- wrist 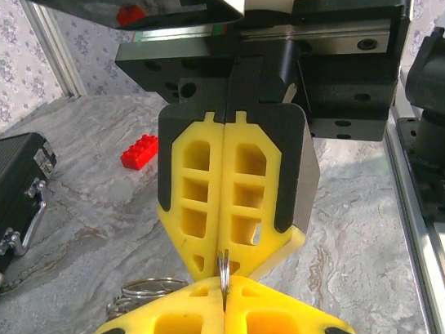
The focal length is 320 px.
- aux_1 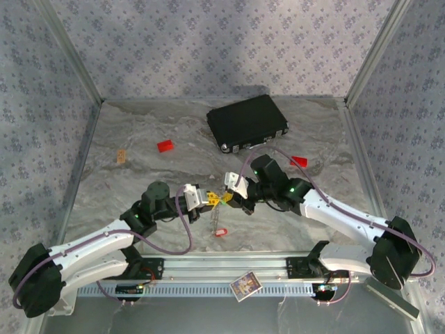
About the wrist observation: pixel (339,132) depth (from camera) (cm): 14.2
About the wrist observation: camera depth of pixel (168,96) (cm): 14.2
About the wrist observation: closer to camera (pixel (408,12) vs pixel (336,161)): pixel (408,12)
